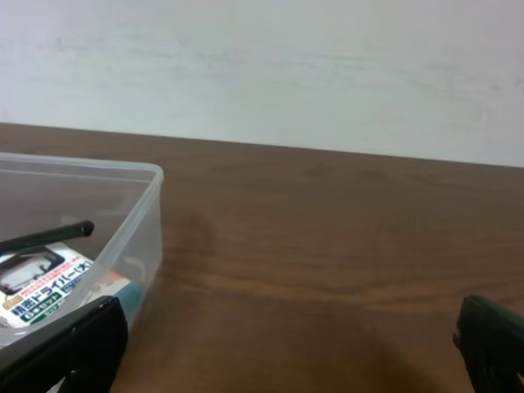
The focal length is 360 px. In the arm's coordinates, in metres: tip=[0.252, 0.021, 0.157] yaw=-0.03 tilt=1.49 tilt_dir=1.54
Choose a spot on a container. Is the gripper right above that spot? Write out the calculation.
Container: at (12, 195)
Going straight down, the gripper lands: below the image
Error right in the image ≈ -0.258 m
Error up in the image ≈ 0.221 m
Image right, in the arm's axes = (cos(yaw), sin(yaw)) = (cos(-0.03), sin(-0.03)) = (1.000, -0.030)
Image up, in the arm's axes = (-sin(yaw), cos(yaw)) = (0.030, 1.000)
Move = error right · image right + error up · image up = -0.258 · (1.000, -0.030) + 0.221 · (0.030, 1.000) = (-0.251, 0.229) m
Target = tip + move = (0.252, 0.021) + (-0.251, 0.229) = (0.001, 0.250) m
Distance to move = √((-0.251)² + 0.229²) = 0.340 m
Lined up (within 0.02 m)? 0.340 ≥ 0.02, so no
